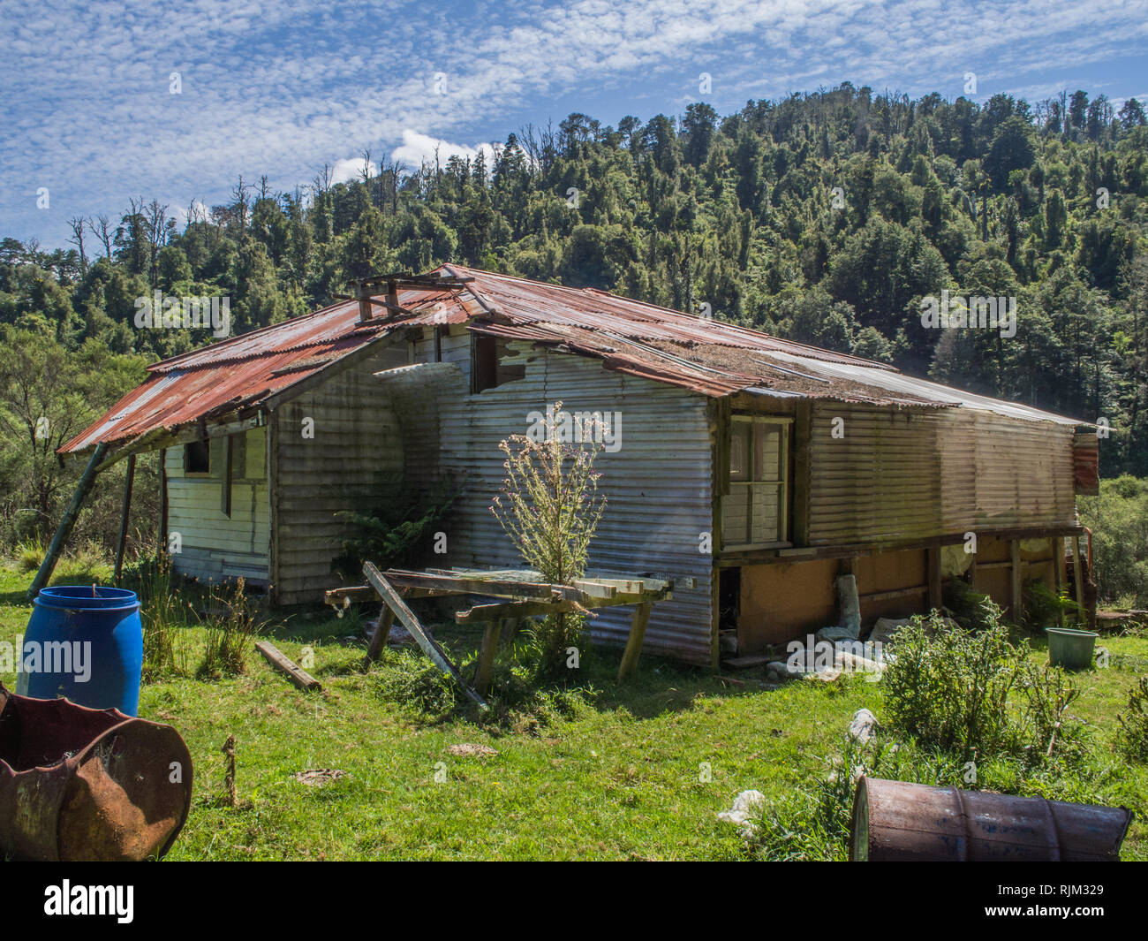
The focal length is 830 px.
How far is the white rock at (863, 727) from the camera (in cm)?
689.8
